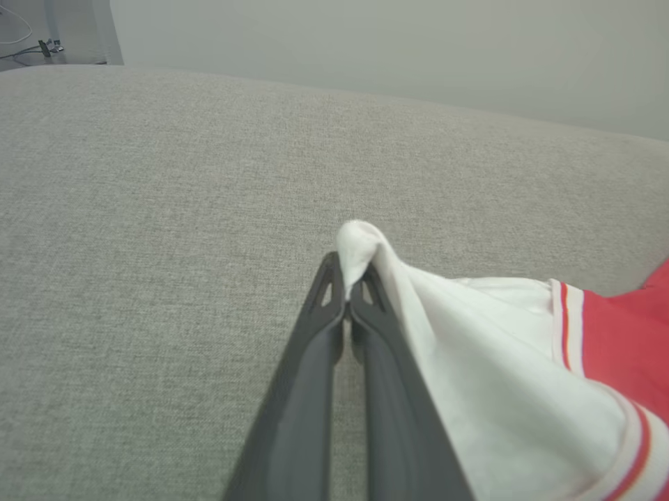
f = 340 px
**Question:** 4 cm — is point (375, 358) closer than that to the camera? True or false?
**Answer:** false

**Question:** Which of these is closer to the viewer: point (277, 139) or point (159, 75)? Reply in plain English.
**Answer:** point (277, 139)

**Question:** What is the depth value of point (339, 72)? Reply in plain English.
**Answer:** Roughly 56.6 cm from the viewpoint.

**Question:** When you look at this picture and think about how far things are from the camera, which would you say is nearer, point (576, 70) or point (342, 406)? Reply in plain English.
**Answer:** Point (342, 406) is closest.

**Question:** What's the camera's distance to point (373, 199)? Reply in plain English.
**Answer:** Close to 21.9 cm.

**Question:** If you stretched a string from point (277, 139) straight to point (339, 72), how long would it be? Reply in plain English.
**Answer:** The distance is about 38.6 cm.

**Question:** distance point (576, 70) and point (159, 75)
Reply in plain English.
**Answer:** 64.2 cm

